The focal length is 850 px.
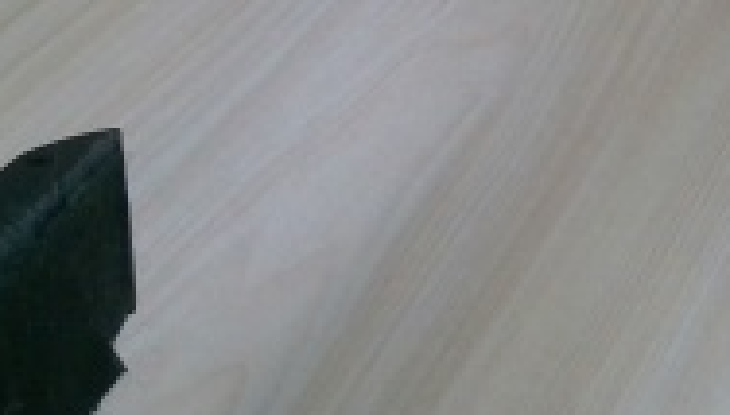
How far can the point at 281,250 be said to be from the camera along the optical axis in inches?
9.85

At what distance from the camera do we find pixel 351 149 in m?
0.264

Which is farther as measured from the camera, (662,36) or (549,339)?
(662,36)

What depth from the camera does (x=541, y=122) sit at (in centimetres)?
27.3

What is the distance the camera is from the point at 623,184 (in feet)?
0.872

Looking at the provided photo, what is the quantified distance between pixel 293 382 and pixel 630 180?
122mm

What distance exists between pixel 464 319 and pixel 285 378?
5.3 centimetres

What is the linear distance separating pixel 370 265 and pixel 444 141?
0.048 m

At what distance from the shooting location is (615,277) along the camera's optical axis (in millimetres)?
253

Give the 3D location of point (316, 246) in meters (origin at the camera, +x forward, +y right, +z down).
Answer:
(0.251, -0.014, 0.011)

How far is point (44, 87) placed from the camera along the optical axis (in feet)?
0.874

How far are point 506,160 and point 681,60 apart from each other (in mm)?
77

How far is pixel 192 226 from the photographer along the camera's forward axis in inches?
9.89

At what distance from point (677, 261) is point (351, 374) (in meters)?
0.105

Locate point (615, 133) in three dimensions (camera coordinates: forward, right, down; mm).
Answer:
(273, 82, -24)

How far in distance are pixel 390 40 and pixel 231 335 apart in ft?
0.364

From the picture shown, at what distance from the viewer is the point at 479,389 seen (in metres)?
0.238

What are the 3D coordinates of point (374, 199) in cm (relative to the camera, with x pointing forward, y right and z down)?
(25.8, 0.3, -0.3)

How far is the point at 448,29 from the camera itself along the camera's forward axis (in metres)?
0.285

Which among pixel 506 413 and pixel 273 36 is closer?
pixel 506 413
